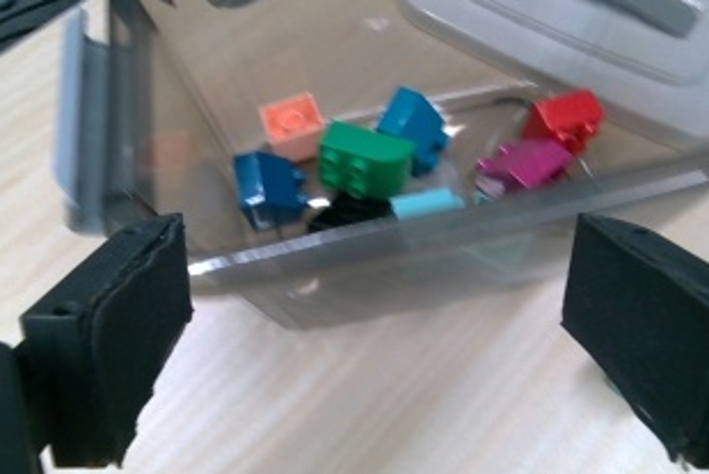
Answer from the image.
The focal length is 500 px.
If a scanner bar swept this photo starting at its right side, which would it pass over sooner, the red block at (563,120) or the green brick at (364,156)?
the red block
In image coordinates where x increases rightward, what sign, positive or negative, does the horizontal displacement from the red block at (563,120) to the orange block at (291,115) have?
negative
